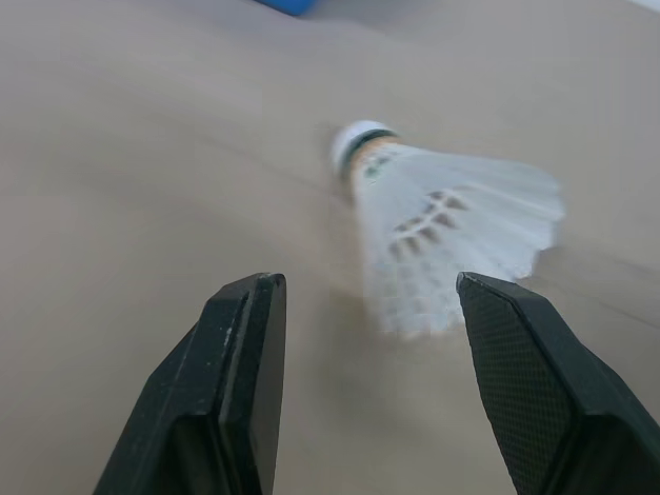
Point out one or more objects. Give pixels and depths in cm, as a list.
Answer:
- white shuttlecock (445,220): 18.0 cm

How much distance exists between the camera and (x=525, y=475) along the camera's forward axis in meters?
0.069

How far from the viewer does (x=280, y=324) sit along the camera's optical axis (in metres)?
0.085

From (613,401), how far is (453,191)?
13.2cm

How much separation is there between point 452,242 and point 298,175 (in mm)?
75

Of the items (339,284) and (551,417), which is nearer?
(551,417)

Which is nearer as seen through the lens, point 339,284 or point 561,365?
point 561,365

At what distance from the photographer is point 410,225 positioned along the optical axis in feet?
0.575

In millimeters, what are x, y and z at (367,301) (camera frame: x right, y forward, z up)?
(14, 149, -19)

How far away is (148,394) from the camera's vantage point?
0.060 metres

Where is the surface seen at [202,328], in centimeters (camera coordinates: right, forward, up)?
(-2.1, 6.8, -1.3)

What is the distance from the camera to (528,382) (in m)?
0.067

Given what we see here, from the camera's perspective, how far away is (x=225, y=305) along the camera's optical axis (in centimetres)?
7.3

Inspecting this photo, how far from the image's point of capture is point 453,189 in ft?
0.595

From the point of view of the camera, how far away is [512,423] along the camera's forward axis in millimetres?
73

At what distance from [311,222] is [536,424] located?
0.398 ft
